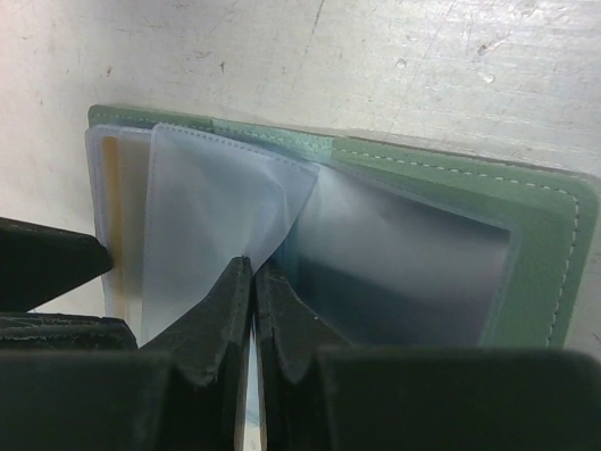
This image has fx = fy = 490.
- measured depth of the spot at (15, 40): 19.7 cm
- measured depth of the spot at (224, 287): 11.4 cm
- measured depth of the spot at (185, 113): 15.5 cm
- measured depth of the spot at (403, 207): 11.9 cm
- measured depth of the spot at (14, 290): 15.3 cm
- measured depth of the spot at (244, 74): 13.7 cm
